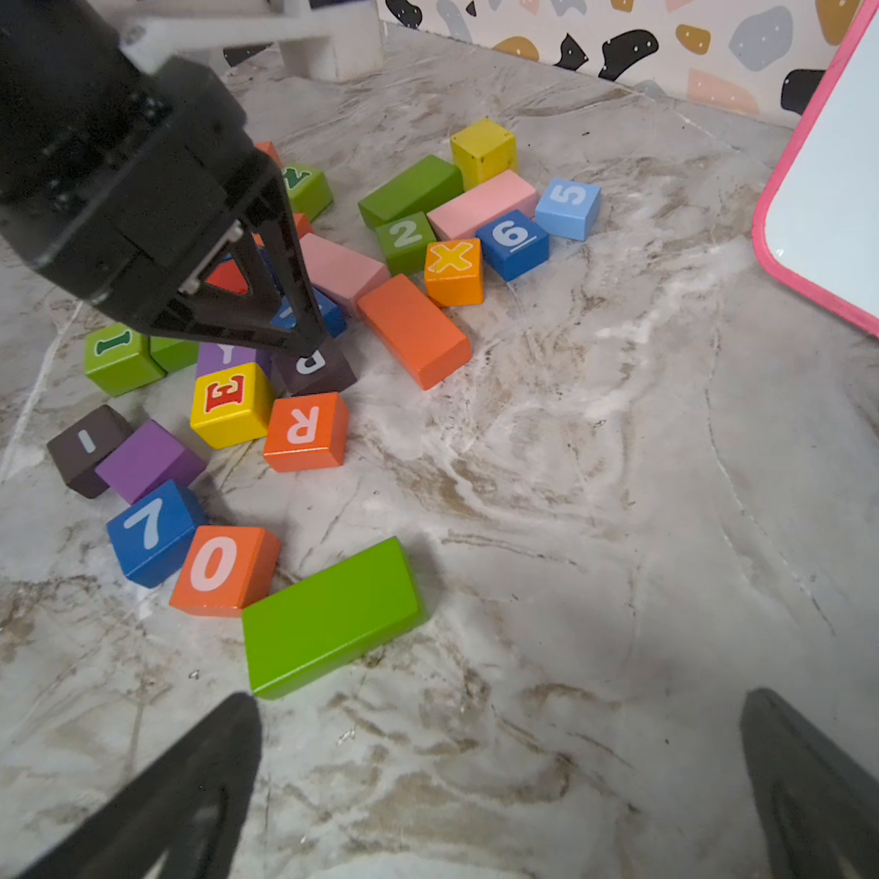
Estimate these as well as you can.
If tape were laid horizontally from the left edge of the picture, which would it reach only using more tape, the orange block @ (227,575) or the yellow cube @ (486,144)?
the yellow cube
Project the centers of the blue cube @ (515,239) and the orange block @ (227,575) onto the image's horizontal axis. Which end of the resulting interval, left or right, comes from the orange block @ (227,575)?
left
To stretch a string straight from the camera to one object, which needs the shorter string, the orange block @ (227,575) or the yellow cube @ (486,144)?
the orange block
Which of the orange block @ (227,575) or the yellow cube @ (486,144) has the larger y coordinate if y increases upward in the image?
the yellow cube
